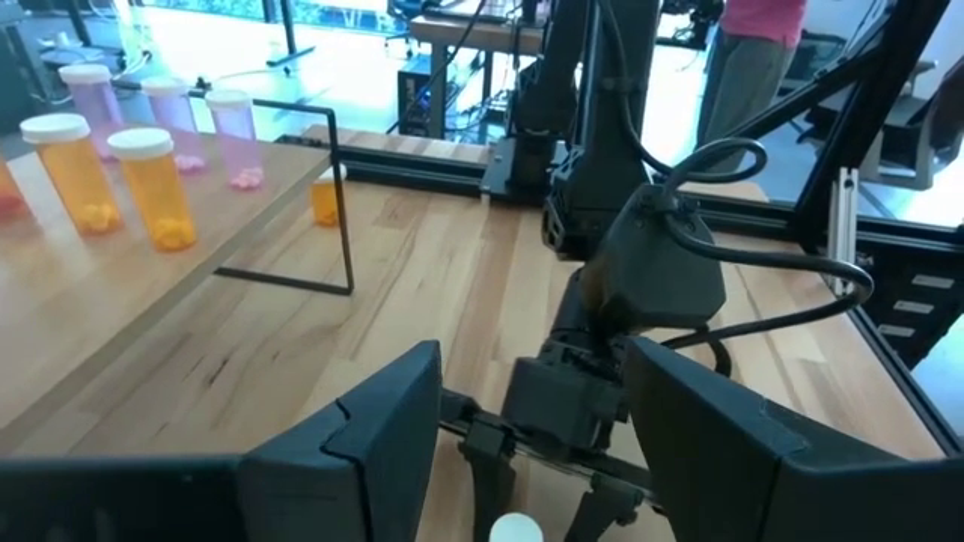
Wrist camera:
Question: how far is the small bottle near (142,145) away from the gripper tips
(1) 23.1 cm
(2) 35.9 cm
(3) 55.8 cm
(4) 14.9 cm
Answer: (1)

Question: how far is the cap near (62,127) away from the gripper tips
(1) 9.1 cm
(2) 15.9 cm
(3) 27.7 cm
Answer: (3)

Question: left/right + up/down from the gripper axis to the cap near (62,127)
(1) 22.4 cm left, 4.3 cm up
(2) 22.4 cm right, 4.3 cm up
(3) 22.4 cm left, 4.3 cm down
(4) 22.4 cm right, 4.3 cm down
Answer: (1)

